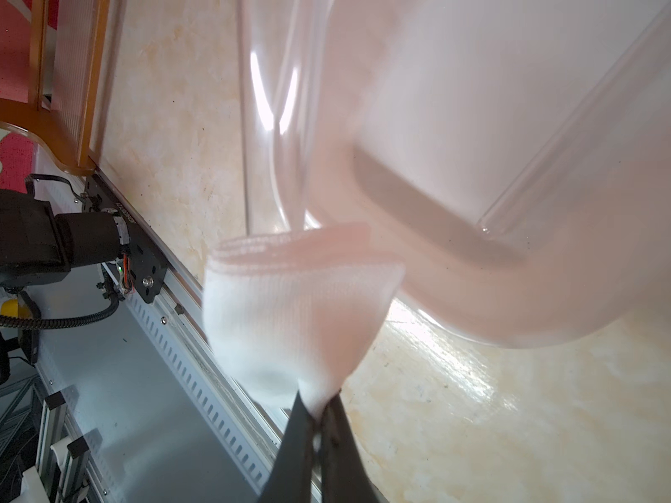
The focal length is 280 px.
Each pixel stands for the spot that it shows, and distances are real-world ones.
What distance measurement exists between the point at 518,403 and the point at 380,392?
8.8cm

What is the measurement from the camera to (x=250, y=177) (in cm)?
25.0

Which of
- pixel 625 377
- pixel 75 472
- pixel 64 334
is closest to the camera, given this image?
pixel 625 377

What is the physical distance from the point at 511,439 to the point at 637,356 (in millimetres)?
81

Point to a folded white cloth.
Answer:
[292, 313]

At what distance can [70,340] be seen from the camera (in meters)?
0.507

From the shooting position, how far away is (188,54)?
26.4 centimetres

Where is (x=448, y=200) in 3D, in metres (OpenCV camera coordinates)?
(0.069, -0.030, 0.180)

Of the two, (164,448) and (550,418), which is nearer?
(550,418)

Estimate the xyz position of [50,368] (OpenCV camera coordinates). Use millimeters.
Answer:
(-635, 242, 583)

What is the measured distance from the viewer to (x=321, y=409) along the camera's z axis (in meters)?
0.082

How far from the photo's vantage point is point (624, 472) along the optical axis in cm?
16.7

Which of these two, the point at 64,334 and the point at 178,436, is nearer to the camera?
the point at 178,436

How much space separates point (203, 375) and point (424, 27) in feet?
1.225

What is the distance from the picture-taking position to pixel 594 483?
0.571 ft

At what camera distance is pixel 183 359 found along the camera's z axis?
344 mm

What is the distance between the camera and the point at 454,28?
6.48 inches

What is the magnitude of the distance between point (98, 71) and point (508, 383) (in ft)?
1.666
